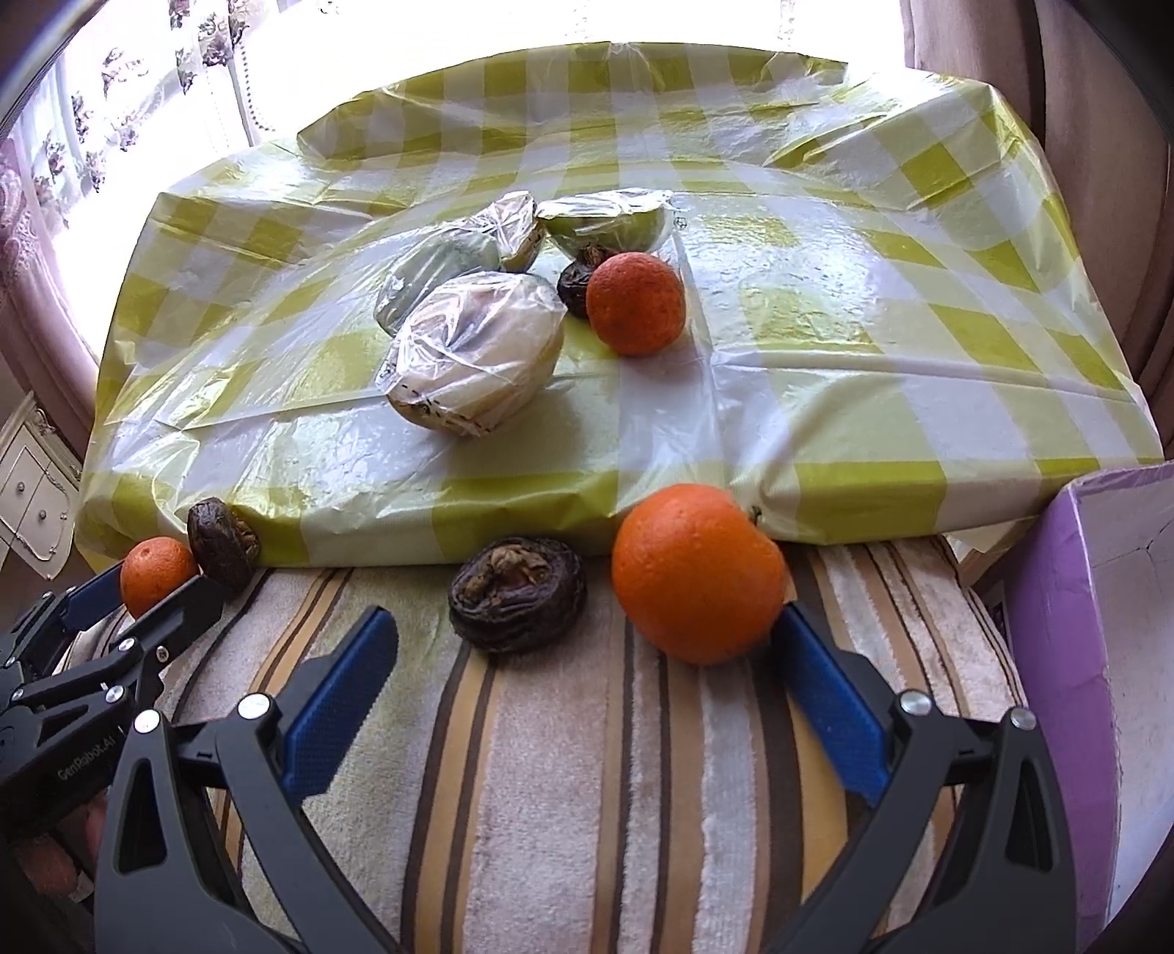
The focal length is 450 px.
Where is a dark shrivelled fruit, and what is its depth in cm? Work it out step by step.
Position in the image: (517, 595)
Endpoints: (448, 595), (585, 595)
Size in pixels = 585 - 448 = 137 px
True size ≈ 3.6 cm
Depth = focal length × true size / size in pixels = 450 × 3.6 / 137 = 11.8 cm
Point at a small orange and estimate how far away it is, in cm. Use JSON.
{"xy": [634, 303], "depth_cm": 14.6}
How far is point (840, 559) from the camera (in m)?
0.125
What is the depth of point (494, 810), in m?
0.079
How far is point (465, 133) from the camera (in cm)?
44.1
